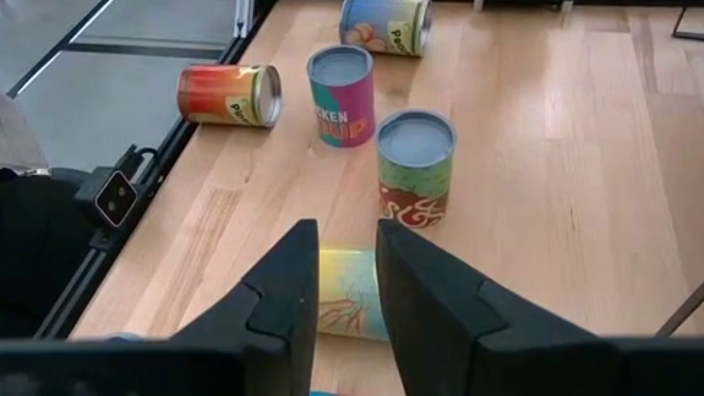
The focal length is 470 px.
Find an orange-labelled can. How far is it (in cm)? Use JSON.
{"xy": [229, 94], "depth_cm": 49.8}
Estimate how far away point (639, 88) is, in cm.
48.6
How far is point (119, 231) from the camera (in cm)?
45.8
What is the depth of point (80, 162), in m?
1.83
